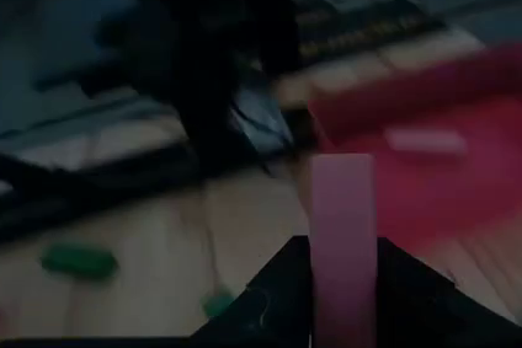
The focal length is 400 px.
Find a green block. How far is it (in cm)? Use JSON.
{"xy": [78, 261], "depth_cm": 36.9}
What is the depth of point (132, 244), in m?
0.391
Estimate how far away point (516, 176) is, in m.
0.365
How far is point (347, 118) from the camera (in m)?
0.434
